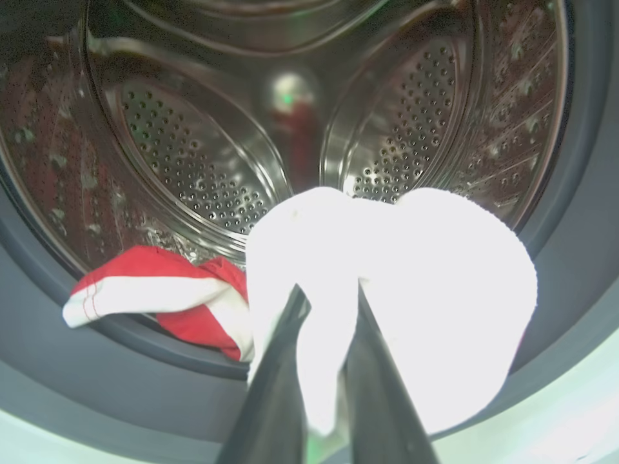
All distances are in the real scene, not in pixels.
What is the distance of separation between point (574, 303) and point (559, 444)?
107 mm

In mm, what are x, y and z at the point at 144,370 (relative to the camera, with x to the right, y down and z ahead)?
(-100, 84, 195)

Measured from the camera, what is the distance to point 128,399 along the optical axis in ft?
0.593

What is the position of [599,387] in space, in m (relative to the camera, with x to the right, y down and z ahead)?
(0.144, 0.078, 0.145)

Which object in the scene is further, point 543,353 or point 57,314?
point 57,314

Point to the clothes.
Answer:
(429, 290)

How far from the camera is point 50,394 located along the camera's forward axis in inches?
6.24

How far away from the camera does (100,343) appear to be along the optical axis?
0.188 m

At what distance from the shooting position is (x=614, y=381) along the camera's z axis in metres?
0.142

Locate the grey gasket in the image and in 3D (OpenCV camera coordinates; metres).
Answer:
(610, 161), at (0.116, -0.027, 0.111)

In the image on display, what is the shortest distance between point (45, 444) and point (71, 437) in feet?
0.037

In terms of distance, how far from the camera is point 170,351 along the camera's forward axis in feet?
0.673

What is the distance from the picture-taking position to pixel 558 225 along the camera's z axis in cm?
13.8

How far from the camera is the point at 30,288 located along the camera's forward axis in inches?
6.73

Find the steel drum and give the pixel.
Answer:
(204, 161)

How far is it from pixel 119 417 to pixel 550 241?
0.239 metres

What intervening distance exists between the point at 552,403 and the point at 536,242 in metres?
0.083

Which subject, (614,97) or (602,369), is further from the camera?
(602,369)

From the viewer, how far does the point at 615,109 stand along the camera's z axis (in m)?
0.107

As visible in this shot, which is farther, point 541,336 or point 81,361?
point 81,361
